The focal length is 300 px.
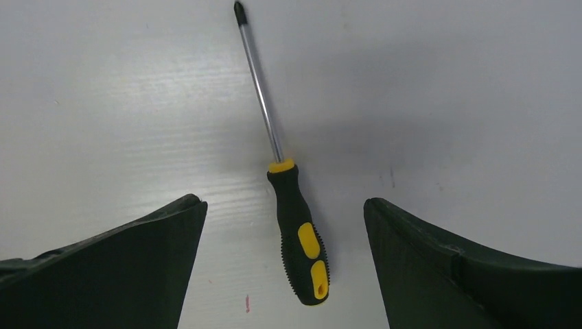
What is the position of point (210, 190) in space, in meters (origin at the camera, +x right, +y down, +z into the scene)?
(-0.055, 0.019, 0.208)

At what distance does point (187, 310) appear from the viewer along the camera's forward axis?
234mm

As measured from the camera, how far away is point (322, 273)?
0.643 ft

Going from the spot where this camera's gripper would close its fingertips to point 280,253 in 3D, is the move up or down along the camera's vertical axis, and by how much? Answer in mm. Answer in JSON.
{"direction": "down", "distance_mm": 50}

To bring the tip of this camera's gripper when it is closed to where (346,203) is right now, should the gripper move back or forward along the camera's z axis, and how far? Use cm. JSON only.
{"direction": "forward", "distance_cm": 6.3}

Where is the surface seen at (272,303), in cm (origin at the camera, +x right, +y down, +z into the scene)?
(-1.3, 11.1, 23.4)

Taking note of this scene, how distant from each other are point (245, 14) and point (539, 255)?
27.8 centimetres

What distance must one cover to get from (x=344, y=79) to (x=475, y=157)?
109mm

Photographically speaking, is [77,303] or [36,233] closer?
[77,303]

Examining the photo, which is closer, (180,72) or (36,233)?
(180,72)

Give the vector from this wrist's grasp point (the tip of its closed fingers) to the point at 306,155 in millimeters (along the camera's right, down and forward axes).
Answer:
(15, -23, 53)

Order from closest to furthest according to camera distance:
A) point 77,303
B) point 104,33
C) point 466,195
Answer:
point 77,303
point 104,33
point 466,195

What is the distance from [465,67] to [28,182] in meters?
0.305

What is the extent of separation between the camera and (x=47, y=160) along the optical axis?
0.654ft

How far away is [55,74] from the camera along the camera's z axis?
18.5cm

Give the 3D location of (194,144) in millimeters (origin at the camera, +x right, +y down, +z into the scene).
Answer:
(-63, -12, 199)

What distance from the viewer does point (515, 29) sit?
18.3cm

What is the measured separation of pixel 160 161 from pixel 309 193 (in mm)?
105

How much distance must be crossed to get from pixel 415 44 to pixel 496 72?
5.8cm

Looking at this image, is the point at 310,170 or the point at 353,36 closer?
the point at 353,36

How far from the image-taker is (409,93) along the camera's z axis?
7.58 inches

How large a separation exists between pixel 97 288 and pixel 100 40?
0.171m

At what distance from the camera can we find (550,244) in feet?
0.738

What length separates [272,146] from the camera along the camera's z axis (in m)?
0.197

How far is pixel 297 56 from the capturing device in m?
0.185

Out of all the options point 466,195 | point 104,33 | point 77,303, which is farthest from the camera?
point 466,195

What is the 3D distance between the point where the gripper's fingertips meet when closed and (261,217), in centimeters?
7.0
